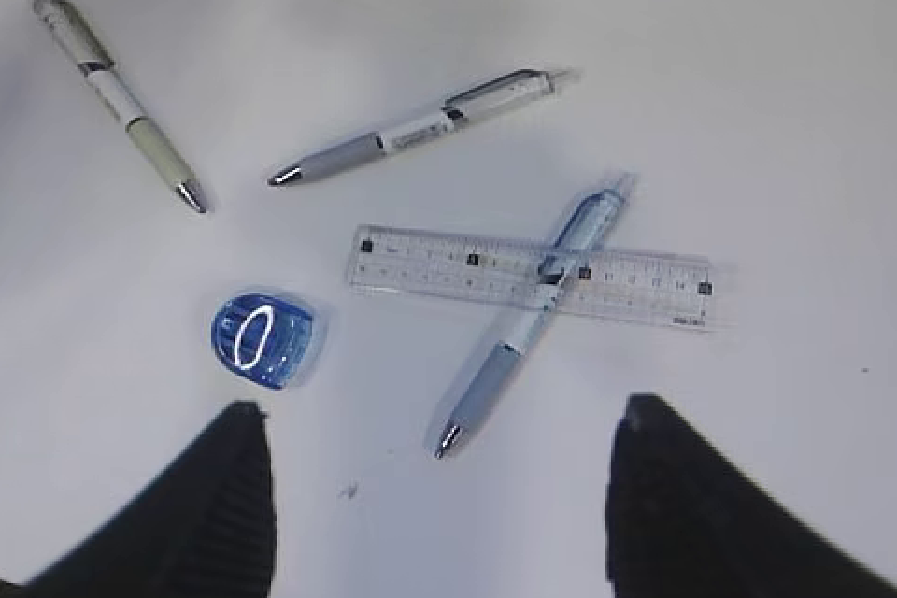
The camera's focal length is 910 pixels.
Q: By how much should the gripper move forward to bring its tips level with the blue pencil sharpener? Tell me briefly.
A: About 24 centimeters along the axis.
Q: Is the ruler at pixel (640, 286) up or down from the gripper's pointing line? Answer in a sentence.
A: It's down.
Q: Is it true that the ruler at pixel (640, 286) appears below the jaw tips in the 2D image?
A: No.
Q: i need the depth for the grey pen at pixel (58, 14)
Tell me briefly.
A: 45 centimeters from the camera.
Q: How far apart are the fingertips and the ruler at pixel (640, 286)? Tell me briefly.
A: About 29 centimeters from the ruler.
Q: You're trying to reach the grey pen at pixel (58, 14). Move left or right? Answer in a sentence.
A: I'd say left.
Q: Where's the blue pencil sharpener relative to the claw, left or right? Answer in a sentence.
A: I'm going with left.
